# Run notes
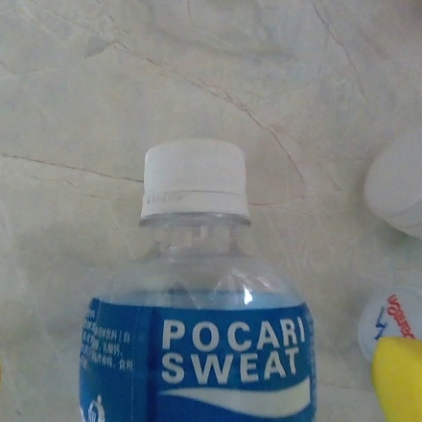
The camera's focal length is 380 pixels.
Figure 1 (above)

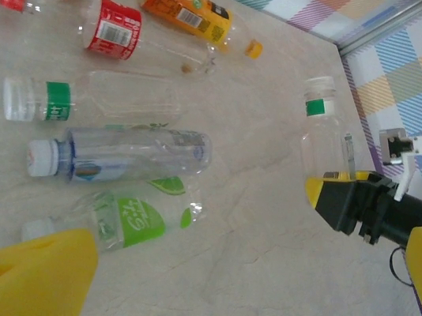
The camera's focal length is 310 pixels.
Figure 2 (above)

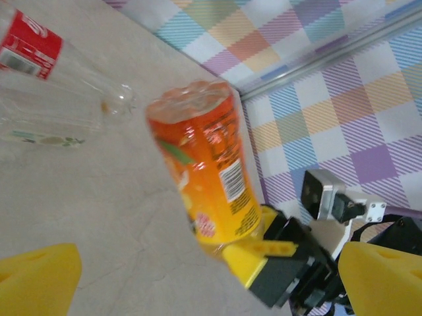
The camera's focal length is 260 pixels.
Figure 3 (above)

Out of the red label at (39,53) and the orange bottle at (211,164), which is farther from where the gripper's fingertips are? red label
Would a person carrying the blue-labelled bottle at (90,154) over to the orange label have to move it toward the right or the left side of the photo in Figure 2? right
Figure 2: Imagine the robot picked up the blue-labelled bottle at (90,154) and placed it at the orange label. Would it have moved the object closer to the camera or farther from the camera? farther
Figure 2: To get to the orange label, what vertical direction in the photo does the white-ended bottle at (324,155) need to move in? up
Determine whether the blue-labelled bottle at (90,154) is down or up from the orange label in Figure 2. down
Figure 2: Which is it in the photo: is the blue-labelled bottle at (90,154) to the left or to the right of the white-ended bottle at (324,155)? left
